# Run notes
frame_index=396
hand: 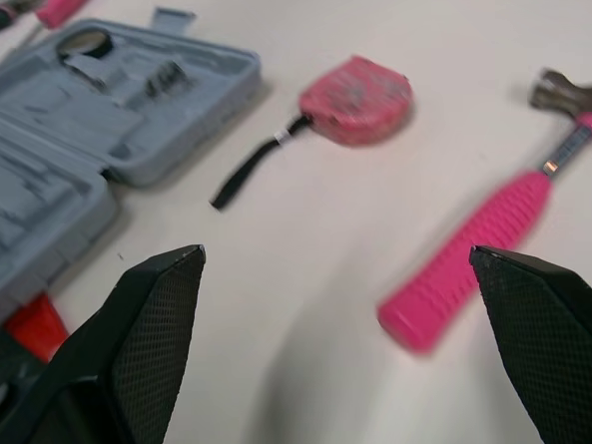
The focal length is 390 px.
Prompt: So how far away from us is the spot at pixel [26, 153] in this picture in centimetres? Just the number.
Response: 23.1

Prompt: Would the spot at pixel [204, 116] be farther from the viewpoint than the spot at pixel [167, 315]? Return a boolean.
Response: True

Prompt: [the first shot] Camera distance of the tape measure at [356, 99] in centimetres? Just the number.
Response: 20.6

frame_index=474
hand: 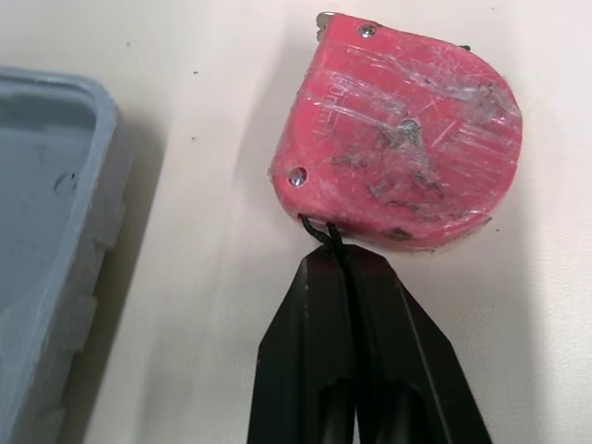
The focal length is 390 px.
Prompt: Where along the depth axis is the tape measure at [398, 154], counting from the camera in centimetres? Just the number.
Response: 9.0

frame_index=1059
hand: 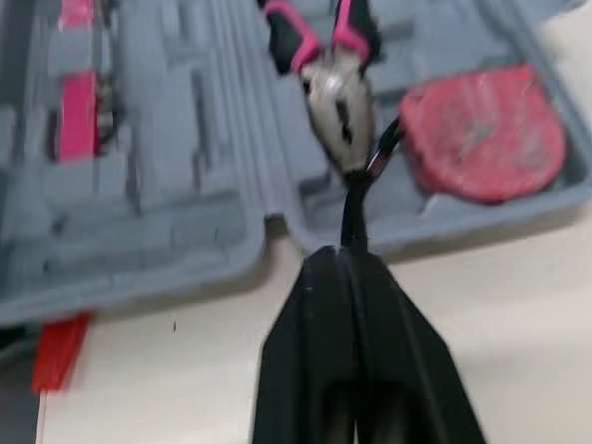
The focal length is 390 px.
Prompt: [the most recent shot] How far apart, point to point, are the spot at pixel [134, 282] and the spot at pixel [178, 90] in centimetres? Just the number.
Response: 9.1

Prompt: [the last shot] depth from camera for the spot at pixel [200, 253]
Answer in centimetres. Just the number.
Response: 14.3

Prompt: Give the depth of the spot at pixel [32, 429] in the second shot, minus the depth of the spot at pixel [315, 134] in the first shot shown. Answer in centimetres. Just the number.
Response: -13.8

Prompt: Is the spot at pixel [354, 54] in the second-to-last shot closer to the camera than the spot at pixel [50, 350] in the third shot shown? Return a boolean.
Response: True

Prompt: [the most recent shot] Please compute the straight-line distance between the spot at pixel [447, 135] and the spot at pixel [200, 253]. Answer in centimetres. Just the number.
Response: 10.6

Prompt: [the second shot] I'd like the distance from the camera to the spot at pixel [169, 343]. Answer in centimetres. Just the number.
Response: 9.5

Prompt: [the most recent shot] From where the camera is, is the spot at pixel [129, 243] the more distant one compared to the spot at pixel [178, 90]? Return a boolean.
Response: False

